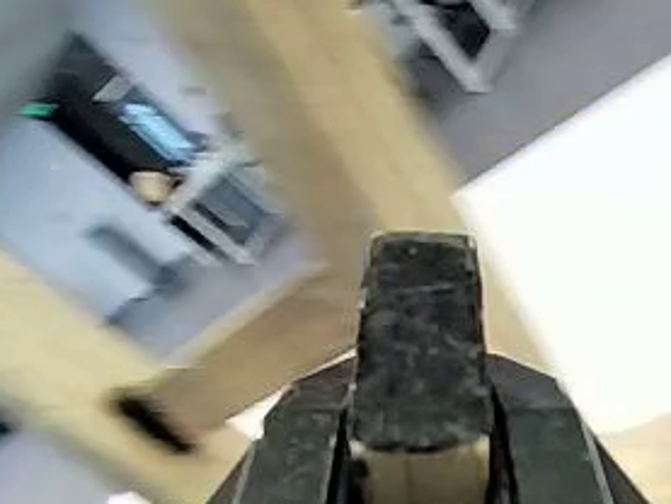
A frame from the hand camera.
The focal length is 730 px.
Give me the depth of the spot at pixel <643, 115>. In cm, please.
41.7 centimeters
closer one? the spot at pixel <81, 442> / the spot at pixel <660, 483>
The spot at pixel <660, 483>
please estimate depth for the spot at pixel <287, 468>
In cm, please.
6.9 centimeters
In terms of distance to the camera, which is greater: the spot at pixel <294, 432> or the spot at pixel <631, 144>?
The spot at pixel <631, 144>
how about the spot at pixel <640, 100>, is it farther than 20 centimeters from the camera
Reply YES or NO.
YES
